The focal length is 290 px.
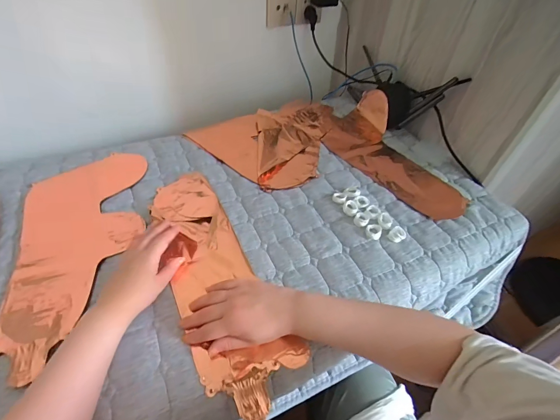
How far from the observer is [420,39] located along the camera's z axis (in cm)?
65.5

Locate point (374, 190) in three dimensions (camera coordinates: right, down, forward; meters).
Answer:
(0.195, -0.040, 0.610)

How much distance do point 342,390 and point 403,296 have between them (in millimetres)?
234

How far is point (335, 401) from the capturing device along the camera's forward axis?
56.2 cm

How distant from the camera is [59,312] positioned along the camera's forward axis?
1.410ft

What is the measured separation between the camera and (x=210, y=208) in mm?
562

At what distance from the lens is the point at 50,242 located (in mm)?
506

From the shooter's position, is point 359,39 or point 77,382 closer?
point 77,382

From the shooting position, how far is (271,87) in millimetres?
848

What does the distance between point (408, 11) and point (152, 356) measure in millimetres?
831

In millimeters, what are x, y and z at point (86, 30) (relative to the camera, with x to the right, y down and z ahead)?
(-456, -423, 694)

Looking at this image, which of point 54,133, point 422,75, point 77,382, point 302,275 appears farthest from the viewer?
point 54,133

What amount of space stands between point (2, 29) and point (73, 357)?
728 millimetres

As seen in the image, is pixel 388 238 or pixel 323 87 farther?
pixel 323 87

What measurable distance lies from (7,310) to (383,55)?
2.998ft

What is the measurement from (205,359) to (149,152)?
19.46 inches

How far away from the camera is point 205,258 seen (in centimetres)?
50.5

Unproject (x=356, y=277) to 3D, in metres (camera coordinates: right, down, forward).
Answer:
(0.125, 0.110, 0.482)

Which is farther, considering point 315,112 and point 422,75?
point 315,112

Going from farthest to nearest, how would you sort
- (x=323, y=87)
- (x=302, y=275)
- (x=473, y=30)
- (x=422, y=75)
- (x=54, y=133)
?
1. (x=323, y=87)
2. (x=54, y=133)
3. (x=422, y=75)
4. (x=473, y=30)
5. (x=302, y=275)

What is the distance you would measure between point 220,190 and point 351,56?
0.586 meters

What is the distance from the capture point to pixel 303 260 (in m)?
0.504

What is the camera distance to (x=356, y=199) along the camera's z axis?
1.910 feet
